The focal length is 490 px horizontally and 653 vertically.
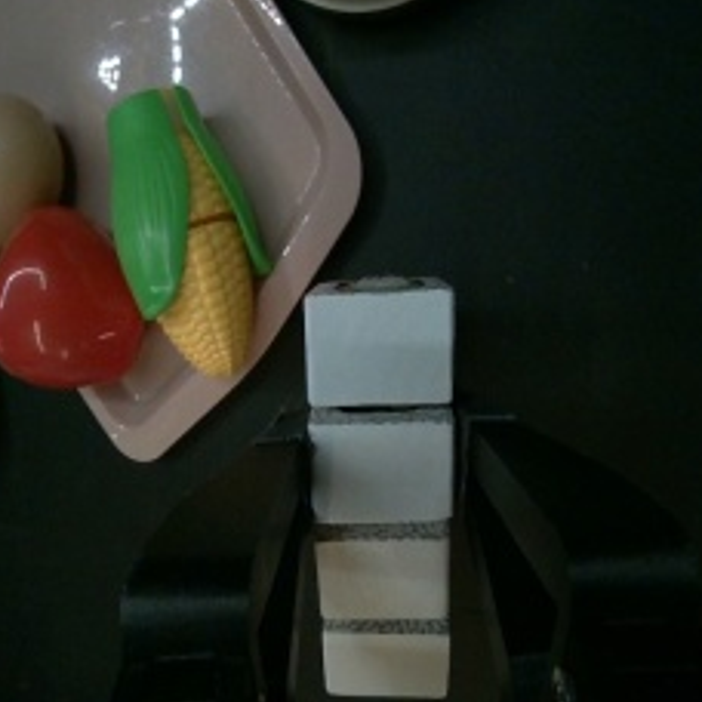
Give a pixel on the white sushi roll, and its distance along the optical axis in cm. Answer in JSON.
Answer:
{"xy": [377, 469], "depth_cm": 11.2}

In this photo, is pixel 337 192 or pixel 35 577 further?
pixel 35 577

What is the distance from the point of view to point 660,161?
0.471 feet

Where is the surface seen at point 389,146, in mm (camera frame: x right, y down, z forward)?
(13, -53, 167)

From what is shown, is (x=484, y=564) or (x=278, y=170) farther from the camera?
(x=278, y=170)

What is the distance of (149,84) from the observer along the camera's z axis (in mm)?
190

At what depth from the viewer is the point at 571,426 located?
0.164 meters

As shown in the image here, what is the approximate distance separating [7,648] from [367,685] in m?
0.265

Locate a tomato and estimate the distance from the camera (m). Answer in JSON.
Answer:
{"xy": [53, 303], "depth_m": 0.170}

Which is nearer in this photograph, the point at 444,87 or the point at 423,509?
the point at 423,509

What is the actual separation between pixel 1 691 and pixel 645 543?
1.173 ft

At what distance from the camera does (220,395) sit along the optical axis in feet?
0.645

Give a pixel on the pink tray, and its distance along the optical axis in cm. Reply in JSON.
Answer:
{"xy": [318, 155], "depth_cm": 17.4}

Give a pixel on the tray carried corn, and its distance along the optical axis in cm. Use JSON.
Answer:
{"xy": [192, 229], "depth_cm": 15.9}

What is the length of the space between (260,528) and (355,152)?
11.2cm

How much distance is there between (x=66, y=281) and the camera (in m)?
0.171

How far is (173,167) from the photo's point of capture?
0.157 metres

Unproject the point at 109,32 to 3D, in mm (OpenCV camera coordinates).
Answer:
(-96, -95, 192)

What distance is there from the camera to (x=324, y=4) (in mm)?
153

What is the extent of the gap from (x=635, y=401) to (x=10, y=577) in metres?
0.315

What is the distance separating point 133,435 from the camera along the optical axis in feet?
0.695
